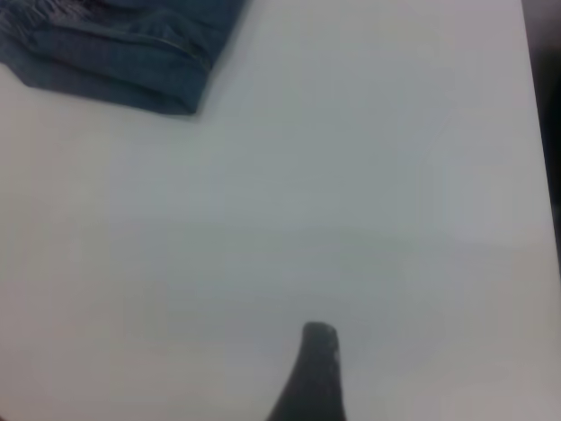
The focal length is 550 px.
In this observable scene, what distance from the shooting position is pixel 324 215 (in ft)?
1.573

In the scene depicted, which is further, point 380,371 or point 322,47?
point 322,47

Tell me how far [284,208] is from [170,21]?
22.4 centimetres

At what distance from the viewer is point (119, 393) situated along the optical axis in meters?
0.399

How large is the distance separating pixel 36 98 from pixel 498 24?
49.9 cm

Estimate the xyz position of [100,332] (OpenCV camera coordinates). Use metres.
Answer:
(-0.138, 0.094, 0.422)

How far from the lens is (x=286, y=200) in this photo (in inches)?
19.16

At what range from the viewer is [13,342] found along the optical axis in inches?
16.44

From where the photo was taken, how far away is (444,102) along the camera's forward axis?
1.820ft

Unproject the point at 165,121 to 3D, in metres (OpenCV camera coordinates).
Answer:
(-0.112, -0.086, 0.534)

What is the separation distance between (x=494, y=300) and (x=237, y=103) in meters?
0.299

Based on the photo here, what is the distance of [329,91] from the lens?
0.561 meters

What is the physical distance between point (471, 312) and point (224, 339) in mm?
195

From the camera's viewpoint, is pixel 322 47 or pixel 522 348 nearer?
pixel 522 348

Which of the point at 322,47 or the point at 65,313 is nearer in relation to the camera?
the point at 65,313

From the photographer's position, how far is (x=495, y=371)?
1.351ft

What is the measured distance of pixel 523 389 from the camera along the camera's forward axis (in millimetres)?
405

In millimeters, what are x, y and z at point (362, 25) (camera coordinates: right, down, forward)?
(92, -206, 615)

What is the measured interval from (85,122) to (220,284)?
220 millimetres

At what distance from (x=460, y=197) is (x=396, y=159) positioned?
0.067 meters

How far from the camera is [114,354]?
16.25 inches
